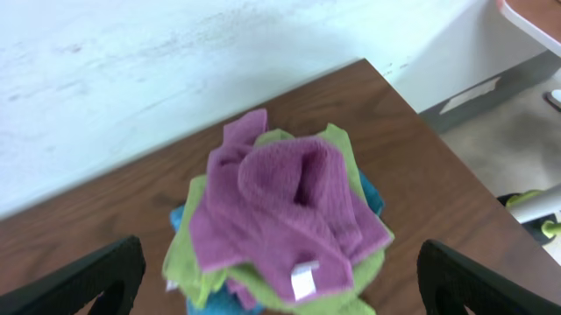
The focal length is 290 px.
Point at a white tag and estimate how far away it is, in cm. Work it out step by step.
Pixel: (301, 276)
Endpoints: (291, 280), (313, 280)
Size in the image = 313 - 291 = 22 px
Actual size ~ 1.9 cm
Depth = focal length * actual size / size in the image = 290 * 1.9 / 22 = 25.0 cm
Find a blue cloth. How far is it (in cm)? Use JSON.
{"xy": [223, 298], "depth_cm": 29.5}
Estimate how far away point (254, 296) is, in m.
0.259
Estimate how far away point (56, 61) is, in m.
0.275
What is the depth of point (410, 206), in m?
0.355
